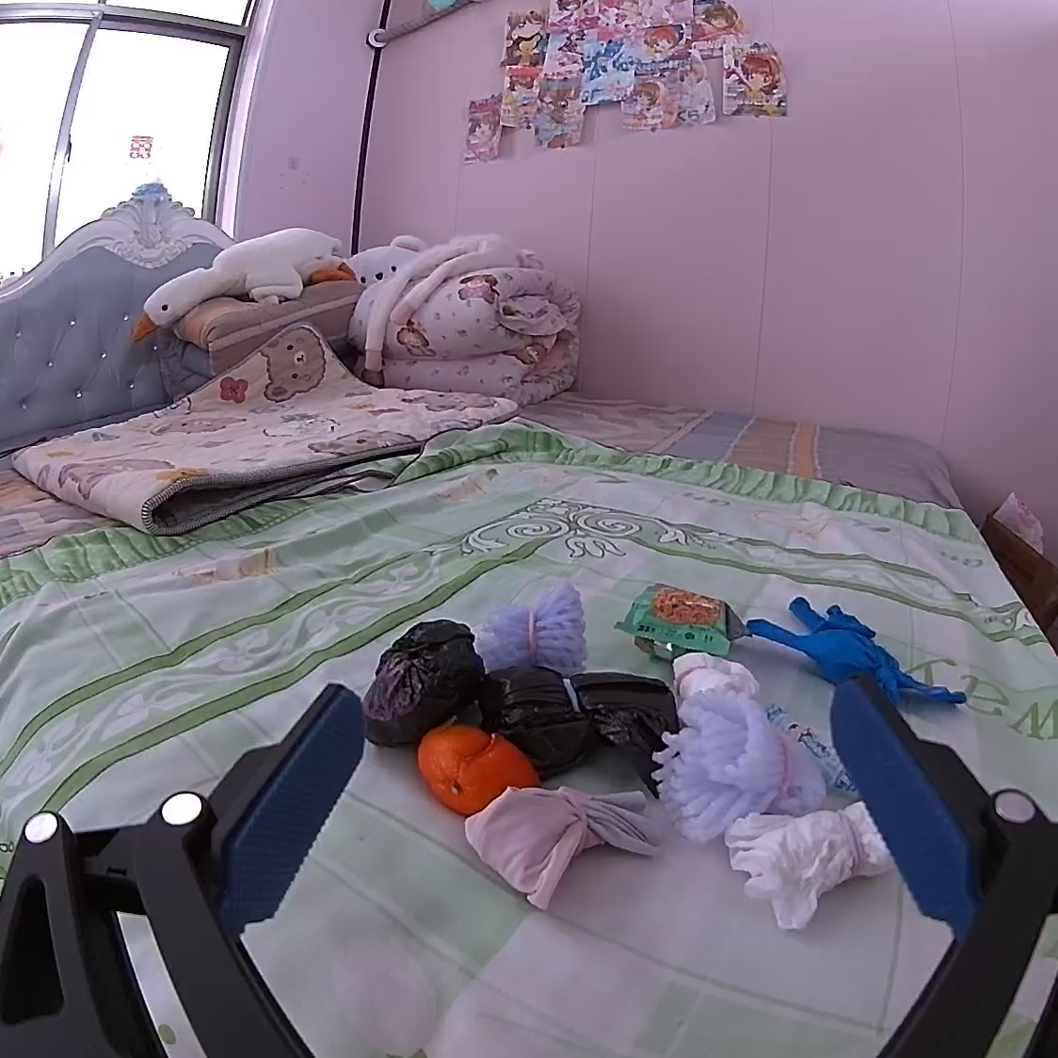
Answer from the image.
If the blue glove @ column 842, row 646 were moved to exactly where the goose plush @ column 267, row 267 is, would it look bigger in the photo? No.
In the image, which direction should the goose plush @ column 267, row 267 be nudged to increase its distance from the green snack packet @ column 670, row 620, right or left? Left.
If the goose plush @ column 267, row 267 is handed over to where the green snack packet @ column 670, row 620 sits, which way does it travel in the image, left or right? Right.
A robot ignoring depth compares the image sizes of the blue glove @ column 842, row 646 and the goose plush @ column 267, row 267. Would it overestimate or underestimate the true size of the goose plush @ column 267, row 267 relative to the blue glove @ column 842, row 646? Underestimate.
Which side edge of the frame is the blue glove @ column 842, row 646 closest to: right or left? Right.
